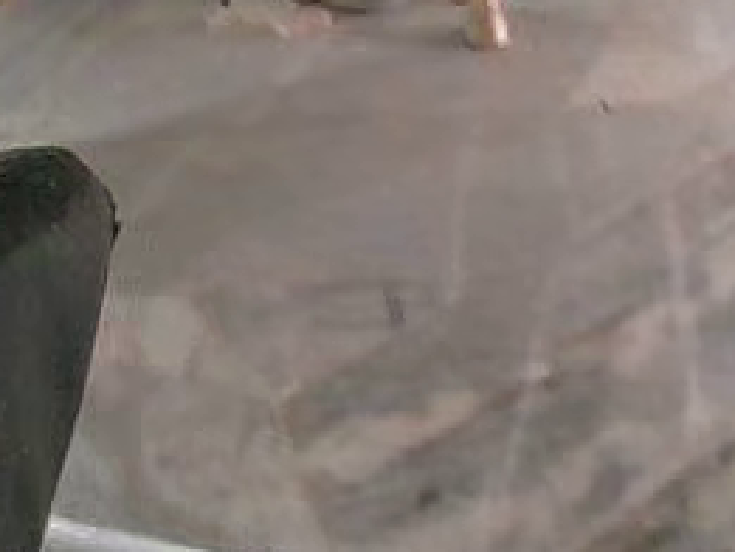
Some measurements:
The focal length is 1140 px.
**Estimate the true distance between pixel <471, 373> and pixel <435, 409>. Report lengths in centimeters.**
Approx. 6.2 centimetres.

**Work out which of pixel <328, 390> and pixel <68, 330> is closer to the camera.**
Pixel <68, 330>.

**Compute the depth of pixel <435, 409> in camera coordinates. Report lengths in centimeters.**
Approx. 116.6 centimetres.

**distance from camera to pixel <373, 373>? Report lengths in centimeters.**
Approx. 120.4 centimetres.

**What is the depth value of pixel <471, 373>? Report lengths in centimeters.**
Approx. 120.1 centimetres.

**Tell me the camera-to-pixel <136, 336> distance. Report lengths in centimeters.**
Approx. 125.3 centimetres.

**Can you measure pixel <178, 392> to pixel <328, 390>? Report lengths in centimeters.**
Approx. 15.2 centimetres.

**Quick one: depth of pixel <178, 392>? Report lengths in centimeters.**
Approx. 119.1 centimetres.

